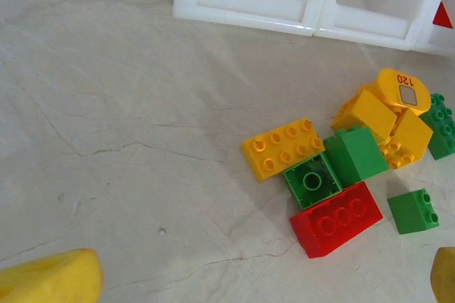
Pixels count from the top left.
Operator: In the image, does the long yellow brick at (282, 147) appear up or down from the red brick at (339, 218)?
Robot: up
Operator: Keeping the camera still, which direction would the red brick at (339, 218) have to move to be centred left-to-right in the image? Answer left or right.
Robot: left
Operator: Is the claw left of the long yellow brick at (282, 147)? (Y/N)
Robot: Y
